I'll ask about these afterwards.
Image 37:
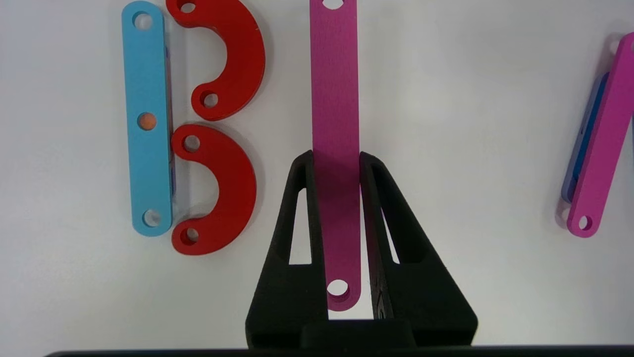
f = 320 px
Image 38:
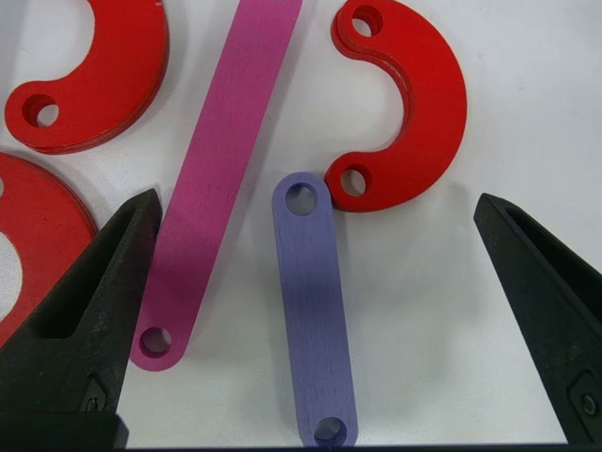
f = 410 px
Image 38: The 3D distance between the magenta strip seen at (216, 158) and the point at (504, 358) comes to 116 mm.
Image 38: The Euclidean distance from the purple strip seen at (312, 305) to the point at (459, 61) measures 96 mm.
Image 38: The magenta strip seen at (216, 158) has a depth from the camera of 120 mm.
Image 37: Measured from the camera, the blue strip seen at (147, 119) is 165 mm away.
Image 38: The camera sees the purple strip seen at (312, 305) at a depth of 124 mm.
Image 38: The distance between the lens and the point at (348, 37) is 128 mm.
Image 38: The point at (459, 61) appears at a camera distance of 141 mm.
